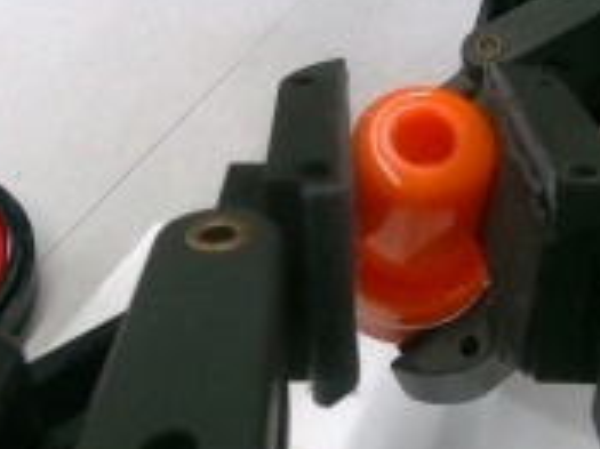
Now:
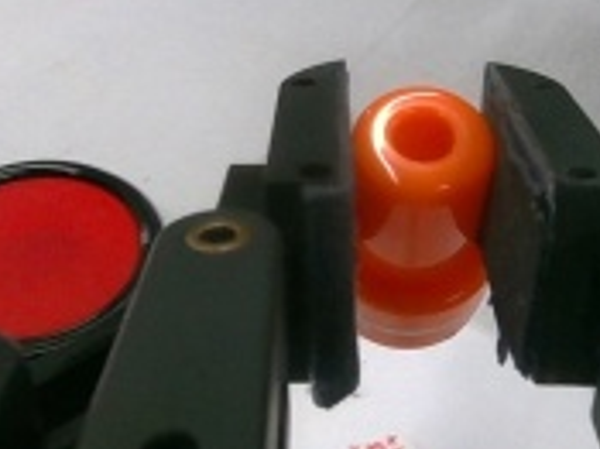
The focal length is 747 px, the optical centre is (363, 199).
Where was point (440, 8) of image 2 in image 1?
out of view
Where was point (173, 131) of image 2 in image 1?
[49, 121]
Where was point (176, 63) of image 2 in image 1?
[56, 45]
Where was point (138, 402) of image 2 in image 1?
on the gripper
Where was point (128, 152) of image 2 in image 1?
out of view
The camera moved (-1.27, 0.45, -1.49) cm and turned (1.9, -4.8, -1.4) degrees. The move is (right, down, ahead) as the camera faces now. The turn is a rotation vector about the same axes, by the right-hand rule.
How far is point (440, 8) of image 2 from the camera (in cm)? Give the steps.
Match in image 1: out of view, so can't triangulate
Depth ≈ 33.4 cm
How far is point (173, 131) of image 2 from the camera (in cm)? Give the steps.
Match in image 1: (49, 121)
Lens distortion: small
Corrected for the turn = (49, 121) rotated by (-1.9, 4.8, 1.4) degrees = (123, 141)
Disparity in x = 123 − 173 = -50 px
Pixels from centre = 123 − 363 = -240 px
Depth = (focal length × move right − pixels from centre × move ahead) ÷ disparity = (747 × (-1.27) − (-240) × (-1.49)) ÷ (-50) = (-948.69 − 357.6) ÷ (-50) = -1306.29 ÷ (-50) = 26.1 cm
